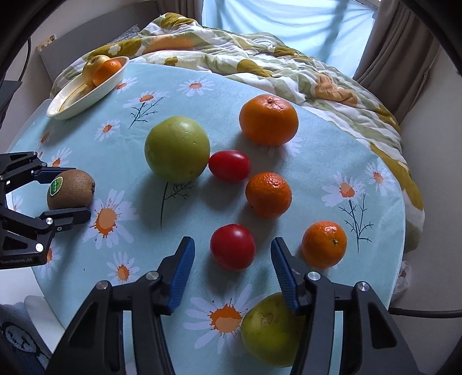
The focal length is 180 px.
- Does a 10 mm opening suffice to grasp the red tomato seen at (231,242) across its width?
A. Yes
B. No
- B
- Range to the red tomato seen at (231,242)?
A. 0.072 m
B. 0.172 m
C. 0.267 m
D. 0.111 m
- D
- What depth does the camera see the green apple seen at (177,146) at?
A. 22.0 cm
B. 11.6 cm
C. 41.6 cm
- B
